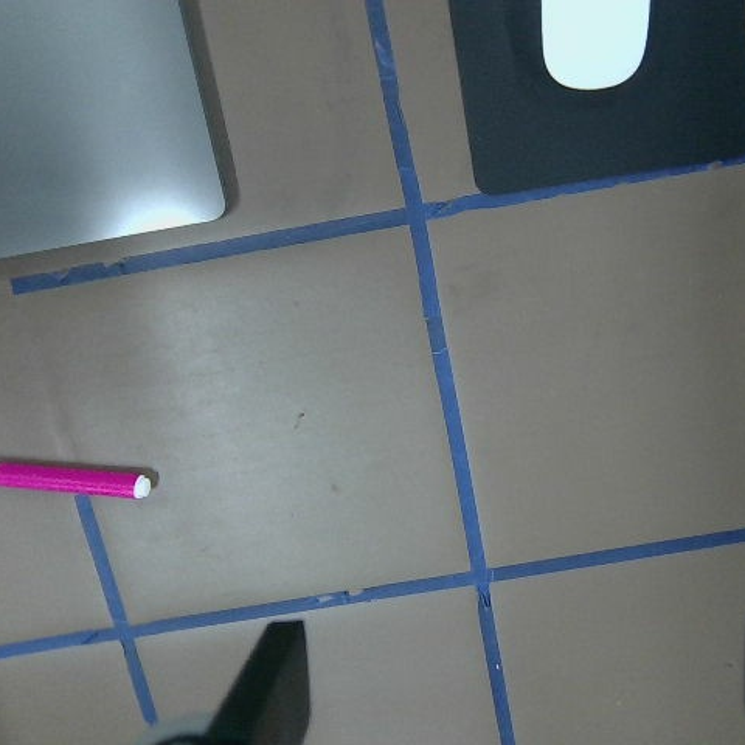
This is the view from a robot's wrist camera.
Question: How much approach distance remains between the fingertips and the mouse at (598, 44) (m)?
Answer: 0.259

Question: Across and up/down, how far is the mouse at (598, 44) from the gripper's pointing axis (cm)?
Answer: right 5.8, up 21.0

